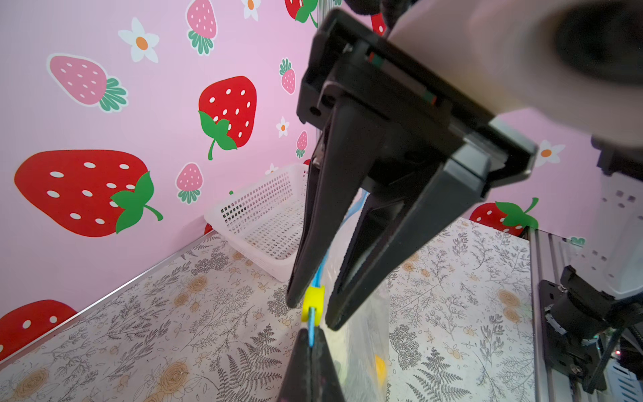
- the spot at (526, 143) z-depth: 91mm
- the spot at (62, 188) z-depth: 394mm
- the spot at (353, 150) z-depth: 83mm
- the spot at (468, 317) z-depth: 447mm
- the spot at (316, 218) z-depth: 91mm
